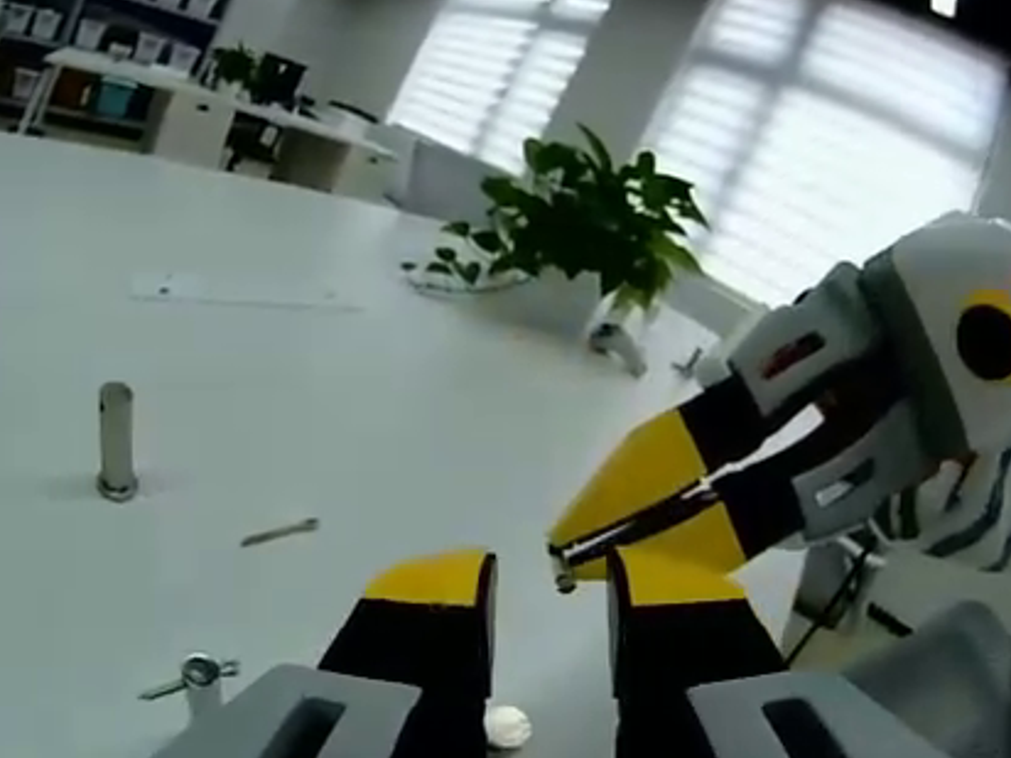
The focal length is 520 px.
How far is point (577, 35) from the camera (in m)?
3.051
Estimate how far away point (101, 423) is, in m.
0.185
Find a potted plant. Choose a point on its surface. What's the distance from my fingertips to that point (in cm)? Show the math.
Where the fingertips would meet: at (558, 568), depth ≈ 11.6 cm
Potted plant: at (587, 226), depth ≈ 87.9 cm
Ahead = object depth - fingertip depth = 87.9 - 11.6 = 76.3 cm
Right of the fingertips ≈ 7.2 cm
Down from the fingertips ≈ -22.7 cm
Total distance = √(ahead² + right² + down²) = √(76.3² + 7.2² + (-22.7)²) = 79.9 cm
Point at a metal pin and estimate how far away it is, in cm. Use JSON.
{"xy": [119, 479], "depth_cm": 19.8}
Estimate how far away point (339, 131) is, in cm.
307.2
